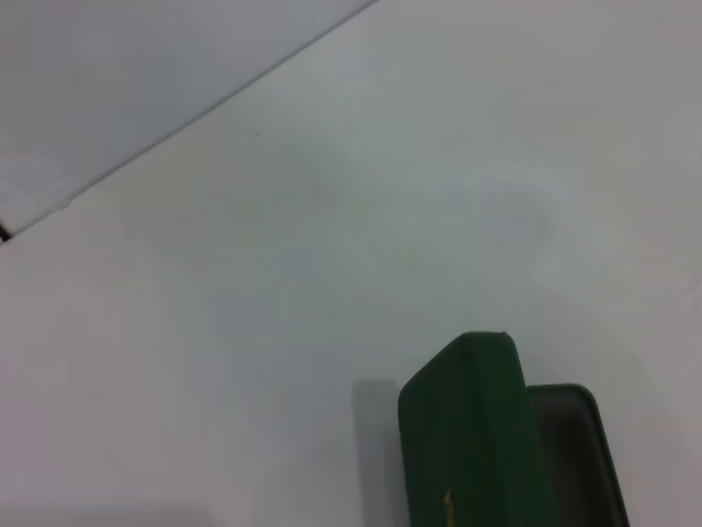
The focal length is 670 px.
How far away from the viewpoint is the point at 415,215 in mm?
329

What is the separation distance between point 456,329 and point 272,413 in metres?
0.09

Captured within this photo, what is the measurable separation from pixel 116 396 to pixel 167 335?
0.107 ft

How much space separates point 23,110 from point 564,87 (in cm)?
27.3

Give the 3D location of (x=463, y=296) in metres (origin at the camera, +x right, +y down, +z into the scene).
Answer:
(0.055, 0.014, 0.308)

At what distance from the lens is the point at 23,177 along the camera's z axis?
29.4 centimetres

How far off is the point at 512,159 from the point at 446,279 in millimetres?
81

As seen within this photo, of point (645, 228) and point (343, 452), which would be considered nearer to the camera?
point (343, 452)

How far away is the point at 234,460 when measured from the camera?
10.56 inches

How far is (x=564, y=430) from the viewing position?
0.898ft

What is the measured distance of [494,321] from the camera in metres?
0.30

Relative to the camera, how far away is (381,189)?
1.100 ft

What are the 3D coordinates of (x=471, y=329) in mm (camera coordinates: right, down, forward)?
(57, 29, 300)

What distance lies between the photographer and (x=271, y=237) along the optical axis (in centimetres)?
31.9

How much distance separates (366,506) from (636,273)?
6.58 inches

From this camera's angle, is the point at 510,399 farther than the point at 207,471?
No

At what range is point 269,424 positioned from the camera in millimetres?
276

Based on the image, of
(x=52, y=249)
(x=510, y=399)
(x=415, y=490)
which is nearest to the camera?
(x=510, y=399)

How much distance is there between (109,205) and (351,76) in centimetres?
14.8

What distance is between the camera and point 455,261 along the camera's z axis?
0.32 meters

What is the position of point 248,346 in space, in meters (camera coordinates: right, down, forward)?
(-0.042, 0.035, 0.292)

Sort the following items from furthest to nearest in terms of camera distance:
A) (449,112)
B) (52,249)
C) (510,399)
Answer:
(449,112), (52,249), (510,399)

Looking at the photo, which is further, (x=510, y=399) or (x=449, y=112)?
(x=449, y=112)
